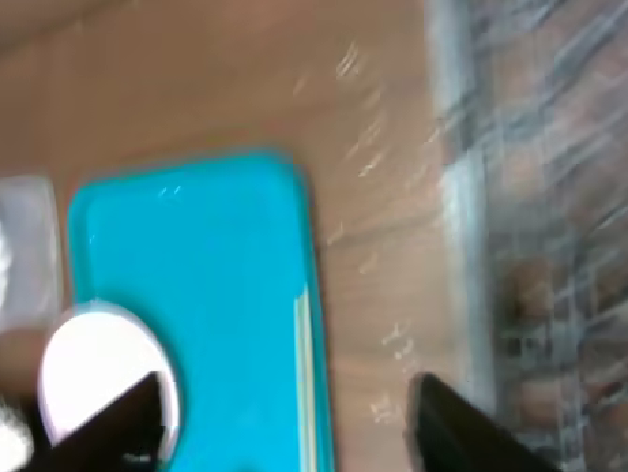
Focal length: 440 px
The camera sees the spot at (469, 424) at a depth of 7.0 centimeters.
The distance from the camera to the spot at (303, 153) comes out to 37.2 centimeters.
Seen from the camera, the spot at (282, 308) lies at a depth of 38.7 centimeters.
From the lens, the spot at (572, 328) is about 29.4 centimeters away.
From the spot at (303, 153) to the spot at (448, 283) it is 15.5 centimeters.
